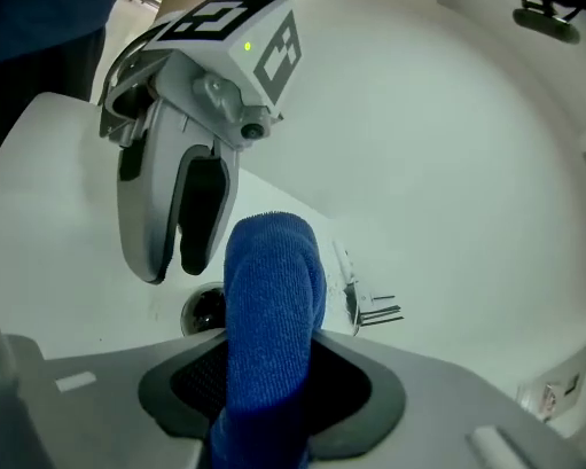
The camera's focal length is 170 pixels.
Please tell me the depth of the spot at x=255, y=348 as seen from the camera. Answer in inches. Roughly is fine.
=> 3 in
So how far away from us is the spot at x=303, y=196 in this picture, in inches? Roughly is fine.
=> 45 in
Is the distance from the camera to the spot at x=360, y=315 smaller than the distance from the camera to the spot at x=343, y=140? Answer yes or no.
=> yes
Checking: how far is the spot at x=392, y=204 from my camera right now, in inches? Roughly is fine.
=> 35 in
